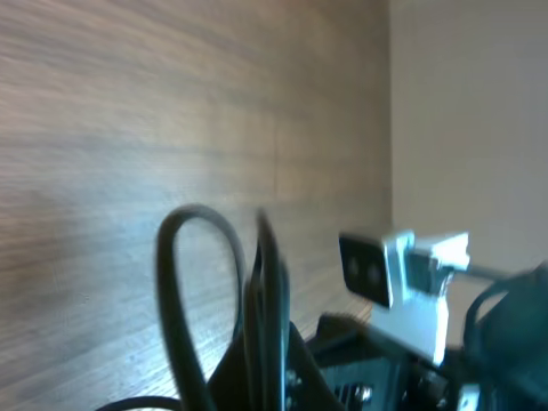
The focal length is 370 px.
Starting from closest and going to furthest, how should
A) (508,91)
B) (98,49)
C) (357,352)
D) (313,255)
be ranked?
(357,352)
(98,49)
(313,255)
(508,91)

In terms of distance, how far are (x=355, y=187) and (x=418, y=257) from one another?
1.442 ft

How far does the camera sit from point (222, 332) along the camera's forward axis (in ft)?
1.15

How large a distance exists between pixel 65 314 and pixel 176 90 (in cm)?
18.4

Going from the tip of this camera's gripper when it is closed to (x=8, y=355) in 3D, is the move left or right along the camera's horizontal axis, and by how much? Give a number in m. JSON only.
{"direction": "left", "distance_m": 0.146}

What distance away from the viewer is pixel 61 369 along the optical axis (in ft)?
0.74

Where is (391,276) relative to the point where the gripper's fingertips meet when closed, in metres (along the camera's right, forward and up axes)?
(0.064, 0.104, -0.004)

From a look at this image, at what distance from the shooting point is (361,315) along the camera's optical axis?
0.67 meters

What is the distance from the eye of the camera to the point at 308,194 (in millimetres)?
492

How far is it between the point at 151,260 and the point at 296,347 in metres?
0.23

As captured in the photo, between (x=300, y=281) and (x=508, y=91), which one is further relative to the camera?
(x=508, y=91)

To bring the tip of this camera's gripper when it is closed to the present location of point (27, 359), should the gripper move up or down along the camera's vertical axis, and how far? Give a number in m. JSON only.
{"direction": "down", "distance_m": 0.055}

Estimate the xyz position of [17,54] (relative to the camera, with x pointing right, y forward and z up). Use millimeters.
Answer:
(-144, 205, 85)

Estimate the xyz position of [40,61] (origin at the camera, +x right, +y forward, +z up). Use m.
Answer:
(-0.137, 0.214, 0.085)

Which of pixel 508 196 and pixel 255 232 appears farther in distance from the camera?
pixel 508 196

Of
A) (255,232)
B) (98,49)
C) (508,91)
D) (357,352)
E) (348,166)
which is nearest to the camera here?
(357,352)

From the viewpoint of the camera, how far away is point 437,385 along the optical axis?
18.2 centimetres

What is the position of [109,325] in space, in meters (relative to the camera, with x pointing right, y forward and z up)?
(-0.114, 0.253, -0.083)

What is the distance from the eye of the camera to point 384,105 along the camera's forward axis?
753 mm

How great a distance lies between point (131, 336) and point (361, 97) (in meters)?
0.54

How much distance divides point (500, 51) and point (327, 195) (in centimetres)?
45.7

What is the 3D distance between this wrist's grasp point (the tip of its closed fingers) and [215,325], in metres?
0.27

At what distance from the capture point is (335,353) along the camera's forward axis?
19.1 centimetres

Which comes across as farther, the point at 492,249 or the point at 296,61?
the point at 492,249

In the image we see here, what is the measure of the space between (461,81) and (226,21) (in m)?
0.55

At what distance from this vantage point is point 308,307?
0.50 m

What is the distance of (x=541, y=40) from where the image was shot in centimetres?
64.6
